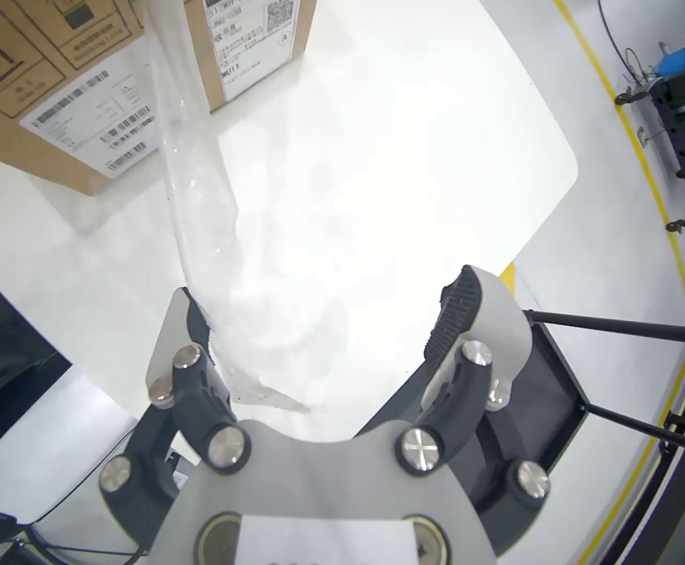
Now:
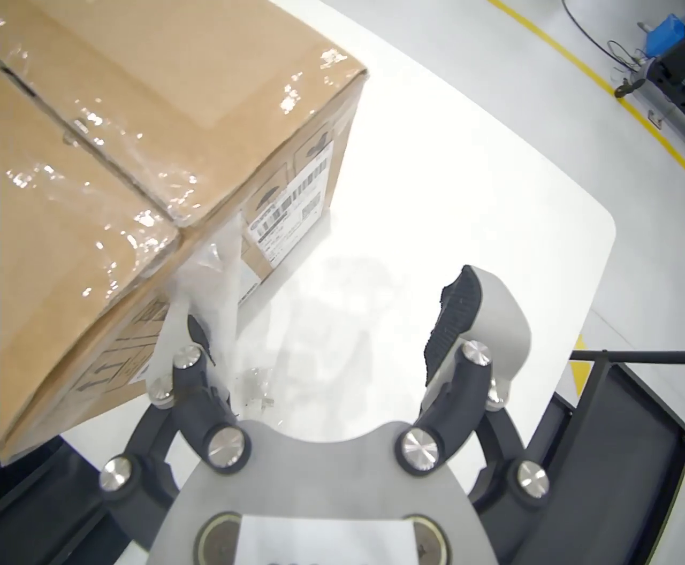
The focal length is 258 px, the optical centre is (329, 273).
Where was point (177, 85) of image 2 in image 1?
out of view
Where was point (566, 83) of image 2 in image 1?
[577, 74]
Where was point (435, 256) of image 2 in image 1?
[405, 141]
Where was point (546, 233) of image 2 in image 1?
[516, 156]
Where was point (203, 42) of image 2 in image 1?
out of view
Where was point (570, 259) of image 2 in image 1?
[531, 188]
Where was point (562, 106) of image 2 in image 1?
[565, 95]
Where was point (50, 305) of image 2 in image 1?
out of view
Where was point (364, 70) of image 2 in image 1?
out of view
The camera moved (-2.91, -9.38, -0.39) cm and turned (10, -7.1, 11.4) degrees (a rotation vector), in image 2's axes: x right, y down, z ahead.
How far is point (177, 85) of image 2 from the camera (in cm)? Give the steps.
In image 1: out of view, so can't triangulate
Estimated depth ≈ 11.3 cm
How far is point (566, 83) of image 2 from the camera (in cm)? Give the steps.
In image 1: (577, 74)
Lens distortion: too large to triangulate
Estimated depth ≈ 127.6 cm
